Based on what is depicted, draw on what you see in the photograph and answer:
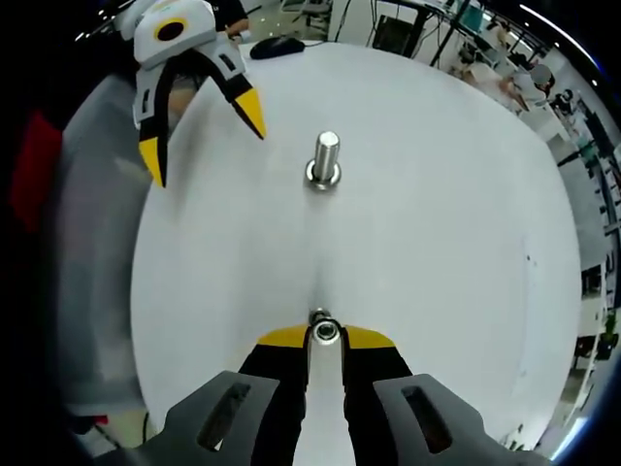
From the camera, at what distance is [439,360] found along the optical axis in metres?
0.170

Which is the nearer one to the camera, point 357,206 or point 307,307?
point 307,307

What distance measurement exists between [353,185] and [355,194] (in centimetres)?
1.0

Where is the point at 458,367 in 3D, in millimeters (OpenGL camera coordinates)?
(170, -157, -167)

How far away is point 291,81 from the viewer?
0.256 m

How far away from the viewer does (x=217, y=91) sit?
24.6 centimetres

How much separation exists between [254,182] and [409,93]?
12.10 inches

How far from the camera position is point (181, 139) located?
21.8cm

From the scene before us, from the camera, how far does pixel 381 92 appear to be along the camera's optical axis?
26.2 cm

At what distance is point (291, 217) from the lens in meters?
0.199

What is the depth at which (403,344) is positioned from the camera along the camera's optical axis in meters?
0.174

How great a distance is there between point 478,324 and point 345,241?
205 millimetres

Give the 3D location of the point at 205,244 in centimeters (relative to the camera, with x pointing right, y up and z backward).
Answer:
(-11.3, -0.7, -18.6)

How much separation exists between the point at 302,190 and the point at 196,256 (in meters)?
0.128

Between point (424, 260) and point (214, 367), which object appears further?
point (424, 260)

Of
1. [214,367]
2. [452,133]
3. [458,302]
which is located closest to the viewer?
[214,367]

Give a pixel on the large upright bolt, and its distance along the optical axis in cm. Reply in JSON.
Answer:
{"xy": [324, 154], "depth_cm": 15.8}

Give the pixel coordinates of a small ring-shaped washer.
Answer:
(324, 332)

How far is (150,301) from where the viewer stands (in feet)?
0.543
